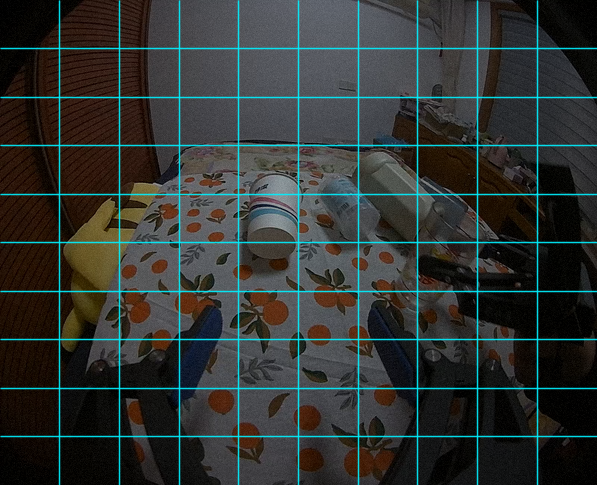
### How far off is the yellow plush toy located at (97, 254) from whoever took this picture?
0.308 meters

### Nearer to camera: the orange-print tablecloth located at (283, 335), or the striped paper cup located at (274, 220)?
The orange-print tablecloth

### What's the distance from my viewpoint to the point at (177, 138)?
1.734 meters

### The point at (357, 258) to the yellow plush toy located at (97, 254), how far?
0.440 meters

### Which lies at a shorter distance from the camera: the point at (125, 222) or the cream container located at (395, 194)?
The cream container located at (395, 194)

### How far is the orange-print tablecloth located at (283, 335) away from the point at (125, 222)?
0.457 meters

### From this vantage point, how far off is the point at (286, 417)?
0.136 meters

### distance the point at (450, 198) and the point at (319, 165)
0.886 meters

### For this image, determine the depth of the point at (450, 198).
0.309 meters

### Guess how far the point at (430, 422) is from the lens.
0.042 meters

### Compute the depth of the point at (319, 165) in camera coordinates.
1.116 meters

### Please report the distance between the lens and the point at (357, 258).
0.269 meters

